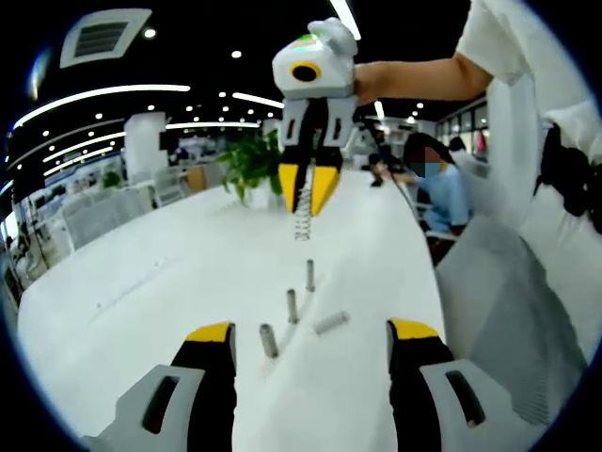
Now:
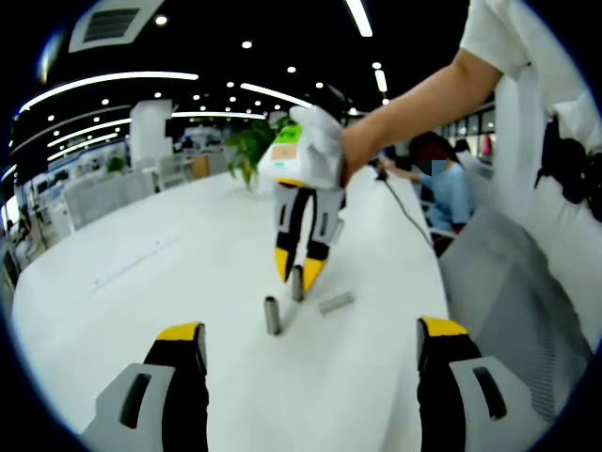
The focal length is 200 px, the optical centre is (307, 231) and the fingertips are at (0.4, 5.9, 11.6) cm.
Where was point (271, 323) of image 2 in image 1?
[268, 347]
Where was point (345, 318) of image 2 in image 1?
[340, 337]
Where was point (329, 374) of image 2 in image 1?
[324, 393]
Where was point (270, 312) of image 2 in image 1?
[266, 338]
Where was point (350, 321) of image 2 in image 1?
[345, 341]
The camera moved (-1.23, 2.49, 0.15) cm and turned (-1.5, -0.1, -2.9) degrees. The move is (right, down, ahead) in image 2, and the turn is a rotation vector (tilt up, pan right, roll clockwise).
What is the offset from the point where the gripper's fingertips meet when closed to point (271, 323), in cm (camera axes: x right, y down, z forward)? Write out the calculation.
Match in image 1: (268, 347)
Lens distortion: too large to triangulate
Estimated depth ≈ 20.6 cm
Right of the camera ≈ -4.1 cm
Down from the camera ≈ 10.4 cm
Offset = (right, down, depth) − fingertips = (-4.1, 10.4, 20.6) − (0.4, 5.9, 11.6) = (-4.5, 4.5, 9.0) cm
Would the fingertips close on that exact spot? no
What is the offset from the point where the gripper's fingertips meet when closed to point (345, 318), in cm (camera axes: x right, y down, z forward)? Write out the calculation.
Match in image 1: (340, 337)
Lens distortion: too large to triangulate
Estimated depth ≈ 24.2 cm
Right of the camera ≈ 5.0 cm
Down from the camera ≈ 11.5 cm
Offset = (right, down, depth) − fingertips = (5.0, 11.5, 24.2) − (0.4, 5.9, 11.6) = (4.6, 5.6, 12.6) cm
Would the fingertips close on that exact spot? no
